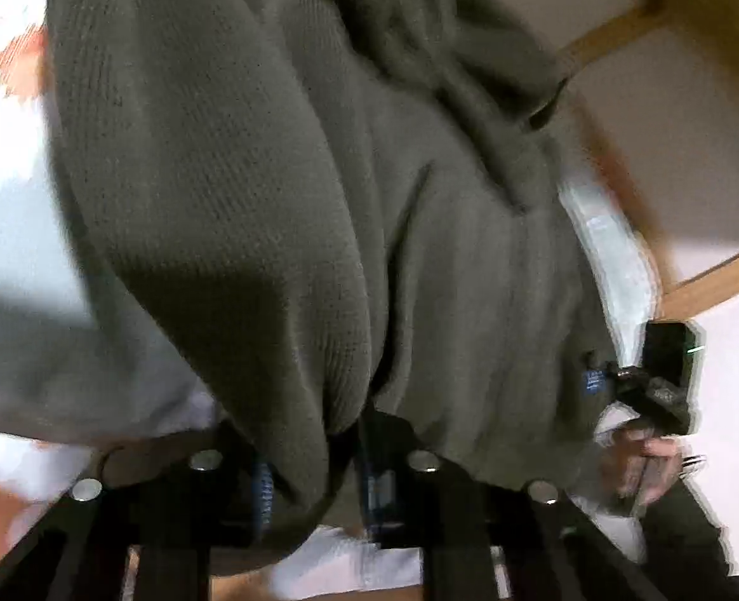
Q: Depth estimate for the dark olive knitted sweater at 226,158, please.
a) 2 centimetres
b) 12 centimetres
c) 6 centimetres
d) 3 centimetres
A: c) 6 centimetres
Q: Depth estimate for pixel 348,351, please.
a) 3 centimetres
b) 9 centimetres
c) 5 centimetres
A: b) 9 centimetres
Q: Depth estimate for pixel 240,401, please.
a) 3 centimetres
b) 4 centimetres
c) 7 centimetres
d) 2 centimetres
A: c) 7 centimetres
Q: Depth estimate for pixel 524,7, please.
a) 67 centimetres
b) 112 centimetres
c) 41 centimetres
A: b) 112 centimetres
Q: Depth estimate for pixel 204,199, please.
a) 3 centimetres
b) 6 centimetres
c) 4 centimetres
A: b) 6 centimetres
